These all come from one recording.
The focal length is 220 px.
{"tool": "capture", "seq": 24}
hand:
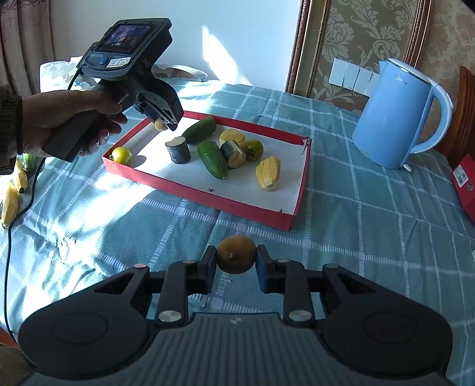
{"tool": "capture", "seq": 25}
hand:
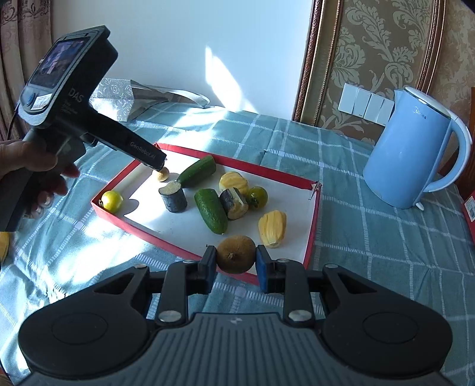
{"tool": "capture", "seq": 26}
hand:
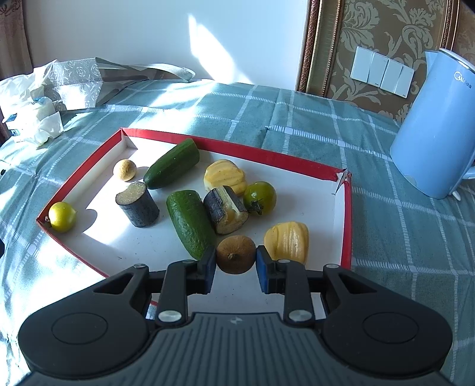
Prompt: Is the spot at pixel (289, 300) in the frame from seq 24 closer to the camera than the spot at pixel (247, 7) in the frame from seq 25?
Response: yes

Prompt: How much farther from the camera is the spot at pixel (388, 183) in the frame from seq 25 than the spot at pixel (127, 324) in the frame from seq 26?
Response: 32.5 cm

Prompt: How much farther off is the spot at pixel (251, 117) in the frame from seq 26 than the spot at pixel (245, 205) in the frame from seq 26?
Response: 15.2 cm

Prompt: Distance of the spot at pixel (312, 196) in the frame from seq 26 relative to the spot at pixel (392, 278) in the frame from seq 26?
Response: 13.5 cm

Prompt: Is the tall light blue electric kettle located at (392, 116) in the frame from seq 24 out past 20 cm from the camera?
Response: yes

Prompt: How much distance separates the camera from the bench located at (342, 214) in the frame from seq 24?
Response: 31.9 cm

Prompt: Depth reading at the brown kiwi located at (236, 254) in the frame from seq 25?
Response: 13.4 cm

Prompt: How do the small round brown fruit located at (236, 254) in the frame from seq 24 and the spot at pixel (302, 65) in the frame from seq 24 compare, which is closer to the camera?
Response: the small round brown fruit located at (236, 254) in the frame from seq 24

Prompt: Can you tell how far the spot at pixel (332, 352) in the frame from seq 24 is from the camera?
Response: 4.0 cm

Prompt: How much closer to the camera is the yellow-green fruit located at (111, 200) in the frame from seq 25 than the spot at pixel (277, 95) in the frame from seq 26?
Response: 14.5 cm

